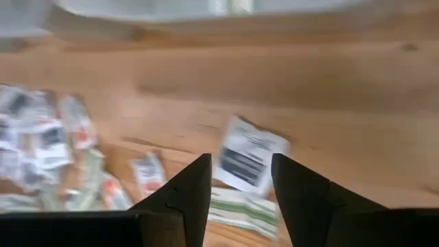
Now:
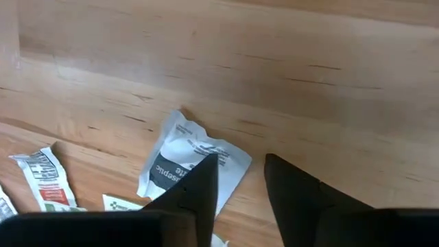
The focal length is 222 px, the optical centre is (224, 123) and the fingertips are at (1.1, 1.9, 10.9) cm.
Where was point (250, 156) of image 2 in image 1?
[289, 141]
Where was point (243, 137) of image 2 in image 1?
[281, 129]
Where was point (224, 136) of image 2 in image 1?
[269, 130]
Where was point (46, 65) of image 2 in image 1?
[153, 99]
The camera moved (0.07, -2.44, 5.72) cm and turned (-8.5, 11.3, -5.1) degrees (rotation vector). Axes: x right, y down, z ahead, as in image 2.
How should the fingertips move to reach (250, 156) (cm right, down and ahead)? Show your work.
Same point in image 1: (289, 141)
Lens distortion: small
Corrected for the turn = (289, 141) rotated by (8.5, -11.3, 5.1) degrees = (243, 111)
Shift in y = 111 - 156 = -45 px
Pixels from centre = 111 - 123 = -12 px
Depth = (focal length * move down - pixels from centre * move ahead) / shift = (222 * (-2.44) - (-12) * 5.72) / (-45) = (-541.68 - (-68.64)) / (-45) = -473.04 / (-45) = 10.5 cm
Right of the camera = (x - centre x) * depth / focal length = (250 - 224) * 10.5 / 222 = 1.2 cm
Down from the camera = (y - centre y) * depth / focal length = (156 - 123) * 10.5 / 222 = 1.6 cm
From the fingertips = (right, down, depth) - fingertips = (1.2, 1.6, 10.5) - (1.1, 1.9, 10.9) = (0.1, -0.3, -0.4) cm
Would closing now pinch that exact spot? yes
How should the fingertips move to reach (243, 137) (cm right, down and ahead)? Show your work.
Same point in image 1: (281, 129)
Lens distortion: small
Corrected for the turn = (281, 129) rotated by (8.5, -11.3, 5.1) degrees = (237, 99)
Shift in y = 99 - 137 = -38 px
Pixels from centre = 99 - 123 = -24 px
Depth = (focal length * move down - pixels from centre * move ahead) / shift = (222 * (-2.44) - (-24) * 5.72) / (-38) = (-541.68 - (-137.28)) / (-38) = -404.4 / (-38) = 10.6 cm
Right of the camera = (x - centre x) * depth / focal length = (243 - 224) * 10.6 / 222 = 0.9 cm
Down from the camera = (y - centre y) * depth / focal length = (137 - 123) * 10.6 / 222 = 0.7 cm
From the fingertips = (right, down, depth) - fingertips = (0.9, 0.7, 10.6) - (1.1, 1.9, 10.9) = (-0.2, -1.2, -0.3) cm
Would closing now pinch that exact spot? maybe
